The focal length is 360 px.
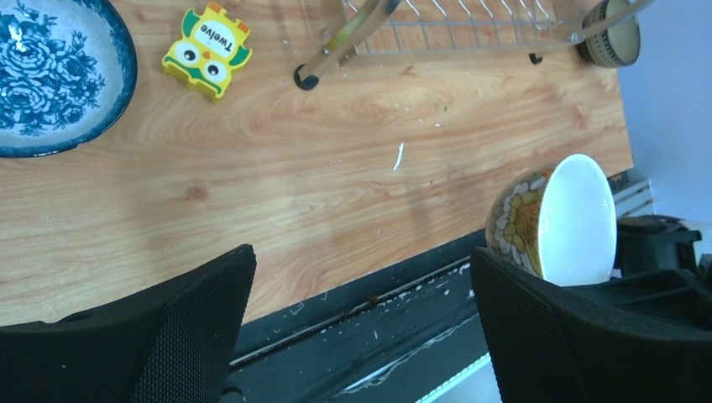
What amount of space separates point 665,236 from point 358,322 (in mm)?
371

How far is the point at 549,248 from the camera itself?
29.5cm

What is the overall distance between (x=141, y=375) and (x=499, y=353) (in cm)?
9.8

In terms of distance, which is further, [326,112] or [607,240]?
[326,112]

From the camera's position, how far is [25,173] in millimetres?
236

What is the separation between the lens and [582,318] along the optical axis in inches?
2.93

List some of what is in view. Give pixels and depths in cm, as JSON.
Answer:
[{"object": "blue-flowered bowl", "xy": [50, 75], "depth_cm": 23.7}]

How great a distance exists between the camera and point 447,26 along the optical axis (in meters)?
0.45

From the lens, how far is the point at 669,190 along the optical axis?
690mm

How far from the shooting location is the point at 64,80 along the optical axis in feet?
0.79

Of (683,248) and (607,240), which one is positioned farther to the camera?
(683,248)

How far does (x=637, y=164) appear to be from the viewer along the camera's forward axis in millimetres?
716

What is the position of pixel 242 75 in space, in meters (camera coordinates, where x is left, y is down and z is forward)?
(0.104, -0.112, 0.313)

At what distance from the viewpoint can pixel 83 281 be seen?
0.819ft

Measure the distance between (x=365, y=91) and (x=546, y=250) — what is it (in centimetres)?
23.0

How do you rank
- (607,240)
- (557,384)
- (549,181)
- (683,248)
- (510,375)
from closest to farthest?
1. (557,384)
2. (510,375)
3. (549,181)
4. (607,240)
5. (683,248)

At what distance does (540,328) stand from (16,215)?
0.31m

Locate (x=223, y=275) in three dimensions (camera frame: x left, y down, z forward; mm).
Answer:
(44, 22, 114)
